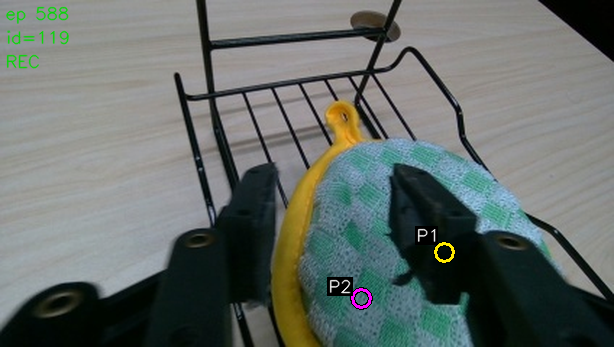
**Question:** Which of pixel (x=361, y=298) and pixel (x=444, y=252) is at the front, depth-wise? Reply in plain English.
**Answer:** That would be pixel (x=444, y=252).

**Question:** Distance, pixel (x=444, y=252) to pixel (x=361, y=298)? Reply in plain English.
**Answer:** It comes to 38 mm.

